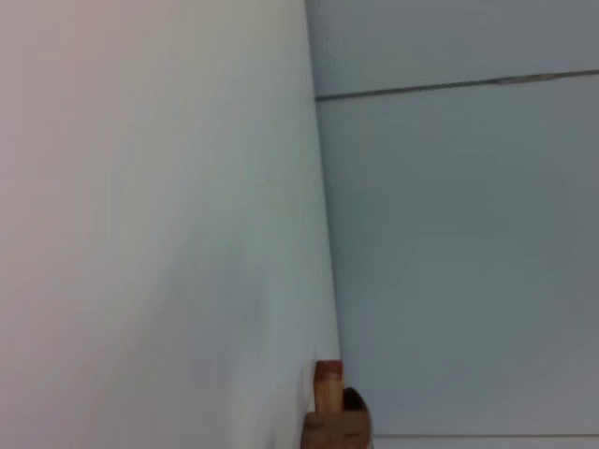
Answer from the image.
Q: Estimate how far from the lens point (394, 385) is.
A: Point (394, 385) sits about 638 mm away.
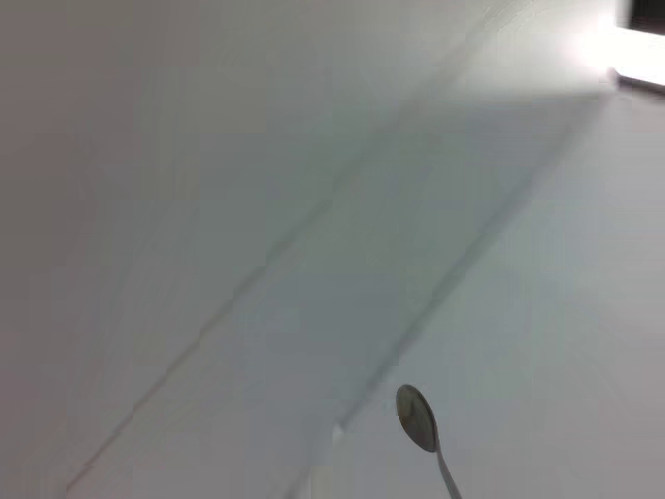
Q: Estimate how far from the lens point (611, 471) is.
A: Point (611, 471) sits about 768 mm away.
